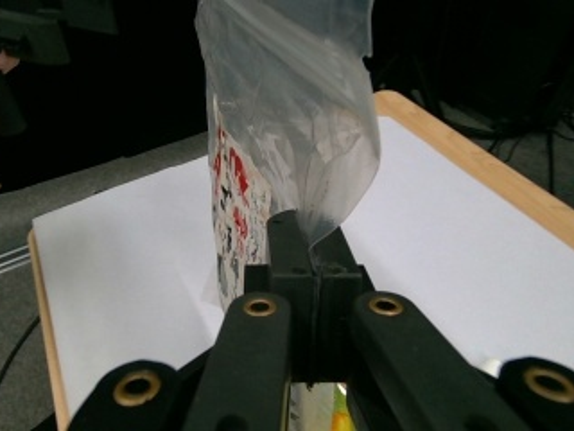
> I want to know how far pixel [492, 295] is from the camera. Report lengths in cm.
Relative to the camera, pixel [492, 295] sits at a depth of 38.9 centimeters.
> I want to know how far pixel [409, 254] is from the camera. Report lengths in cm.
Relative to the camera, pixel [409, 254] sits at a depth of 42.2 centimeters.
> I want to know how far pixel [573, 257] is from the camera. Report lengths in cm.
Relative to the camera, pixel [573, 257] sits at a depth of 41.6 centimeters.
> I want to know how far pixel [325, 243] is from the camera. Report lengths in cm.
Relative to the camera, pixel [325, 243] sits at a depth of 9.8 centimeters.
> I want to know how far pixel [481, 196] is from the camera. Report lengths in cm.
Relative to the camera, pixel [481, 196] sits at a depth of 47.6 centimeters.
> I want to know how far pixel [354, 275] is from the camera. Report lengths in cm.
Relative to the camera, pixel [354, 275] sits at a depth of 8.2 centimeters.
